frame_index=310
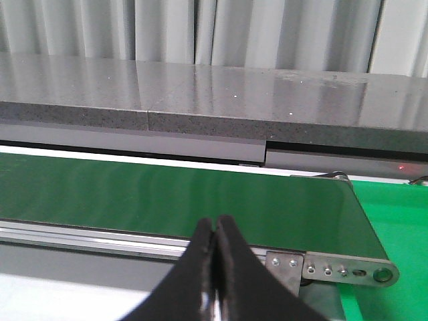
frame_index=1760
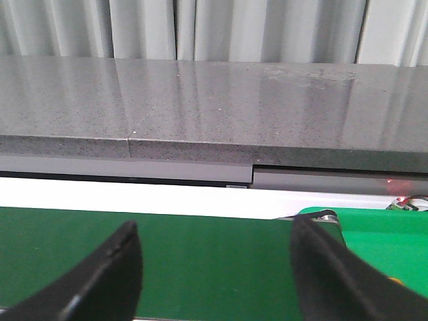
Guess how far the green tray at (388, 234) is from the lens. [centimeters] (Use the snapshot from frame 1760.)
49.8 cm

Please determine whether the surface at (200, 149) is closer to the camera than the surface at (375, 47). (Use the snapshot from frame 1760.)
yes

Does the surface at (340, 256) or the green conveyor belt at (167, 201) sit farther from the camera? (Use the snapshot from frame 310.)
the green conveyor belt at (167, 201)

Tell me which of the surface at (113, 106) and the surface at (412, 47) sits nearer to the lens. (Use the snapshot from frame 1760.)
the surface at (113, 106)

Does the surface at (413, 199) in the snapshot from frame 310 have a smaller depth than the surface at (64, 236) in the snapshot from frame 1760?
no

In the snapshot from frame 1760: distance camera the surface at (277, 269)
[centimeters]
35.6 cm

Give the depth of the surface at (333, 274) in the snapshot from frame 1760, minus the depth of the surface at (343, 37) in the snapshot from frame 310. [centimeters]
-106.9 cm

